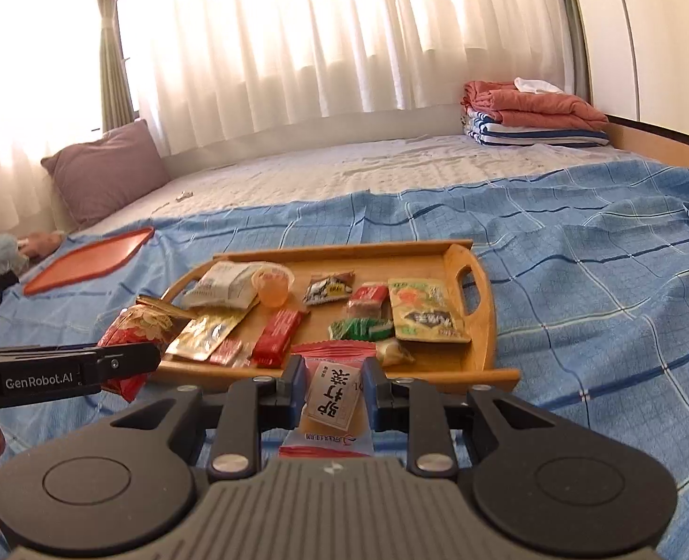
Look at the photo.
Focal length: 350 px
line length pixel (415, 42) to the orange tray near (88, 261) (feet)	4.9
measured depth of the white label near (334, 395) (feet)	0.4
closest between the orange tray near (88, 261) and the purple pillow near (104, 172)	orange tray
depth to pixel (351, 135) (feet)	5.0
camera range to pixel (100, 334) (feet)	1.2
pixel (329, 87) distance from lens (feet)	4.6
the wooden tray near (484, 280) distance to camera (feet)	1.1
